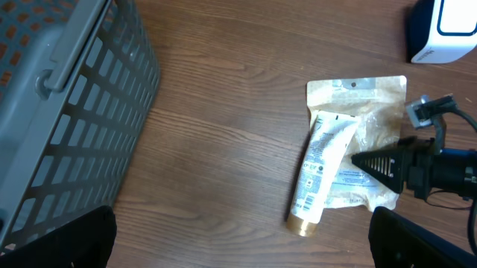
Q: Estimate the camera-relative 3D coordinates of the tube. Units: cm. Axes: x right, y down, z forward.
A: [16.5, -1.4, 41.6]
